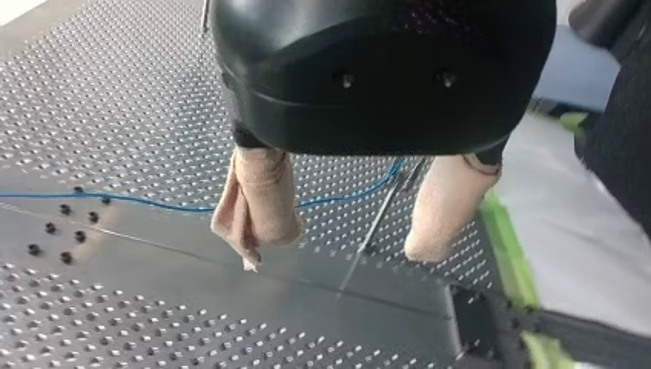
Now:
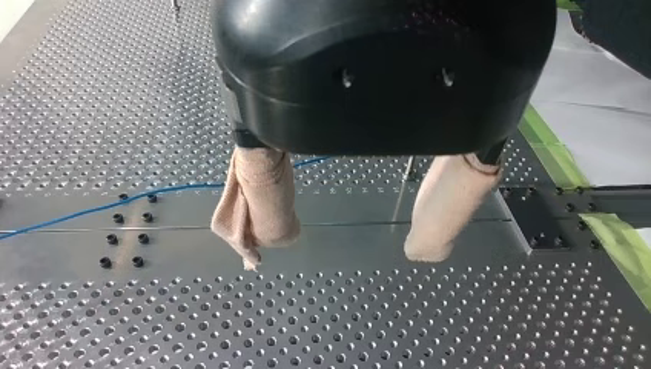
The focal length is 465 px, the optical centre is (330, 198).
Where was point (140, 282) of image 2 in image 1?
[60, 278]
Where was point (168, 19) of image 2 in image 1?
[192, 36]
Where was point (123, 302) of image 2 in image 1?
[35, 293]
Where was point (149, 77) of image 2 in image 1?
[152, 84]
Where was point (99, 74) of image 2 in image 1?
[105, 67]
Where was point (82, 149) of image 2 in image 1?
[58, 133]
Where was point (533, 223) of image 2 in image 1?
[472, 328]
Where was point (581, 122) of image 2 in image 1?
[551, 242]
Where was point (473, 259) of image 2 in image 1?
[401, 348]
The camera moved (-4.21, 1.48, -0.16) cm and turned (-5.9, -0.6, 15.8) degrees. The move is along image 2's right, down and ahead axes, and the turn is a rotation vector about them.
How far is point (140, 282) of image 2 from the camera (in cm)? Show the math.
Match in image 1: (60, 278)
Lens distortion: small
Without the rotation = (60, 278) rotated by (5.9, 0.6, -15.8) degrees = (96, 297)
Disparity in x = 96 - 140 = -44 px
Pixels from centre = 96 - 330 = -234 px
Depth = (focal length * move right - pixels from centre * move ahead) / disparity = (465 * (-4.21) - (-234) * (-0.16)) / (-44) = (-1957.65 - 37.44) / (-44) = -1995.09 / (-44) = 45.3 cm
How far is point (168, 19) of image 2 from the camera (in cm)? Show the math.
Match in image 1: (192, 36)
Lens distortion: small
Without the rotation = (192, 36) rotated by (5.9, 0.6, -15.8) degrees = (145, 27)
Disparity in x = 145 - 168 = -23 px
Pixels from centre = 145 - 330 = -185 px
Depth = (focal length * move right - pixels from centre * move ahead) / disparity = (465 * (-4.21) - (-185) * (-0.16)) / (-23) = (-1957.65 - 29.6) / (-23) = -1987.25 / (-23) = 86.4 cm
